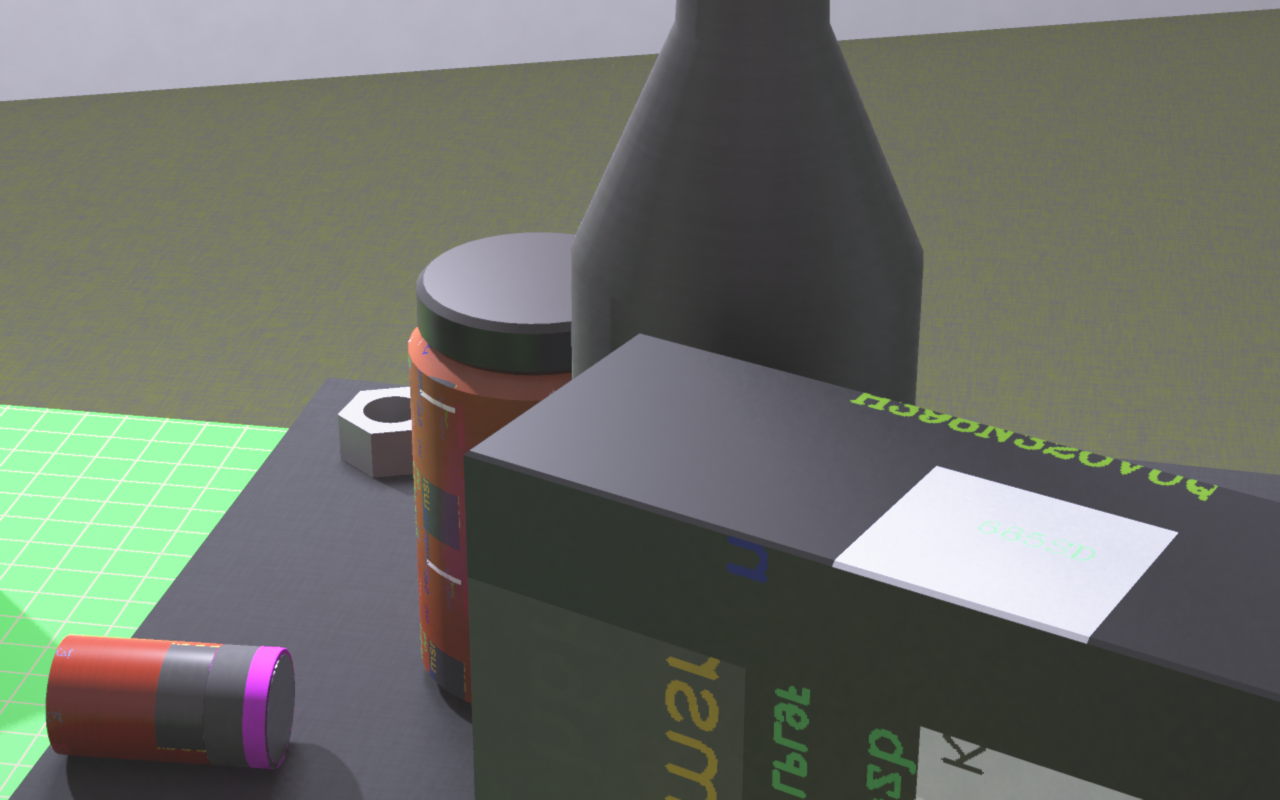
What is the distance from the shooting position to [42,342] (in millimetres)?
3069

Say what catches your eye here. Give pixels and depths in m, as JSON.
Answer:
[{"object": "battery", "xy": [170, 701], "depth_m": 0.669}]

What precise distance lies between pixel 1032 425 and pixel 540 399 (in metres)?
2.272

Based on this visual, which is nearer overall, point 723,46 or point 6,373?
point 723,46

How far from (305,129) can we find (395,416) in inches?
115.64

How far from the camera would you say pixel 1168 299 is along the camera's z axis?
3.192 m

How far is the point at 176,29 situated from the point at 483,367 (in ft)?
10.877

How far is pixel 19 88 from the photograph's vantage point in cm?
383.9

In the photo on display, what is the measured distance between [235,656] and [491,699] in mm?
234

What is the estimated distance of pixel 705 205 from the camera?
0.504 m

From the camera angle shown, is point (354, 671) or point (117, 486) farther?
point (117, 486)

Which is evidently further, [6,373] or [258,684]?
[6,373]

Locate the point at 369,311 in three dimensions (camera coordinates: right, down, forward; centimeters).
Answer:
(-34.1, -11.2, 315.3)

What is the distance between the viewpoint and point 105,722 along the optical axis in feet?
2.203

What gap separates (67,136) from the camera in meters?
3.706

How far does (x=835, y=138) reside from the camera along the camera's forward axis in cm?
50.8

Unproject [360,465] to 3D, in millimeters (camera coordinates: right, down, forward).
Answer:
(-94, 22, 839)

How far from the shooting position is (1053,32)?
13.624 ft
